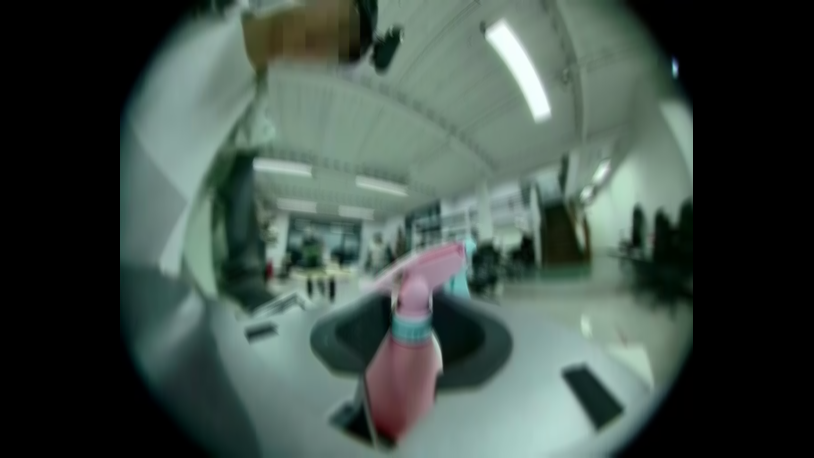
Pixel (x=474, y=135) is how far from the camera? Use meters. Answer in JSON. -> {"value_m": 1.95}
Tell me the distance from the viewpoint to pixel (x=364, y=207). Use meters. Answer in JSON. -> {"value_m": 4.88}
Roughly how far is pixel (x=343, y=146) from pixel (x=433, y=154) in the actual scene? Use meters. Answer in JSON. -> {"value_m": 1.70}
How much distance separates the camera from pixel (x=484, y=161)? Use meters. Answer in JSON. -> {"value_m": 2.46}
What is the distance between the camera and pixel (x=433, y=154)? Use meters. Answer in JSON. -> {"value_m": 2.41}
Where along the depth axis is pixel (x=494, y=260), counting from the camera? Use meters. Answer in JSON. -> {"value_m": 2.19}
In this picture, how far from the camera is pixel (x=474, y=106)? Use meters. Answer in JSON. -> {"value_m": 1.40}
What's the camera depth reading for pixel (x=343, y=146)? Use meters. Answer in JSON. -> {"value_m": 2.13}
